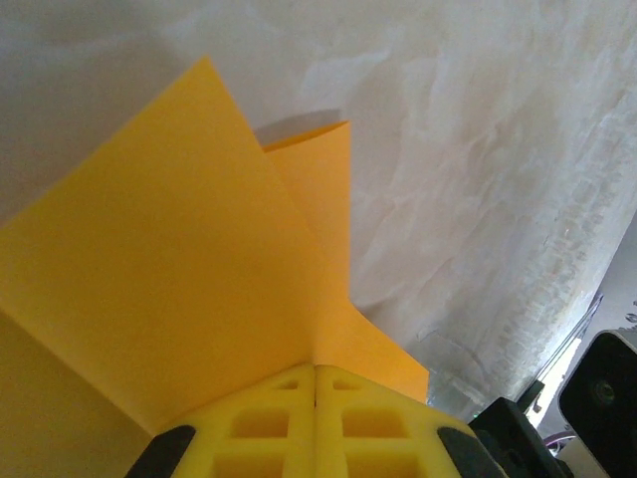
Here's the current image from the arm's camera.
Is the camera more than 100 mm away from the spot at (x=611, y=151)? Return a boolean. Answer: true
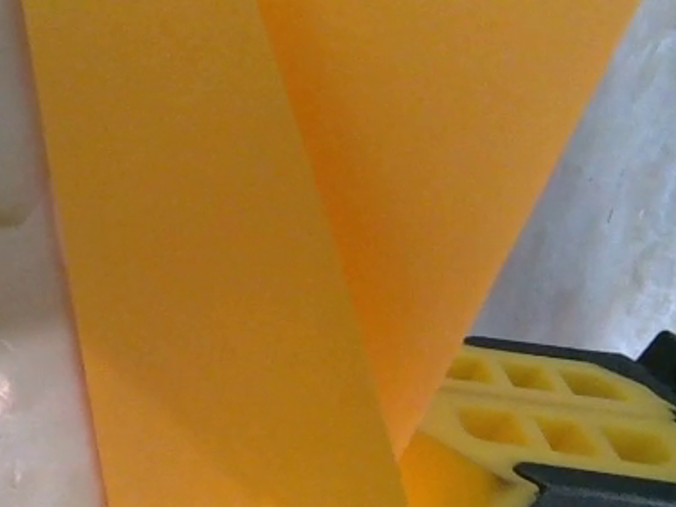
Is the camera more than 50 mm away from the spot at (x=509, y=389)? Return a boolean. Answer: true
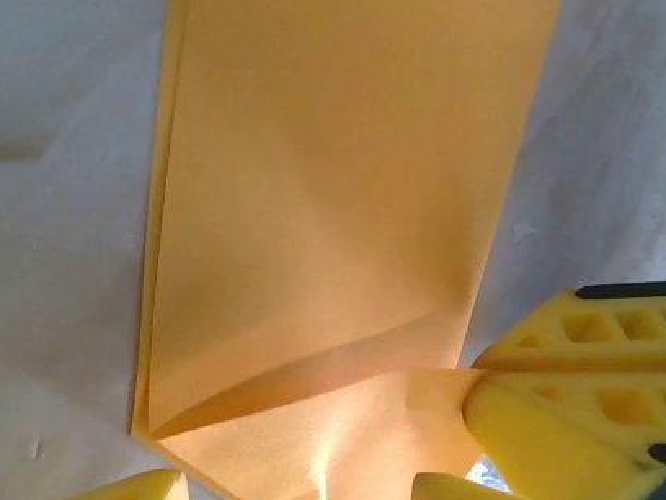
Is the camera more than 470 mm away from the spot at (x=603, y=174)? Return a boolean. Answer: false
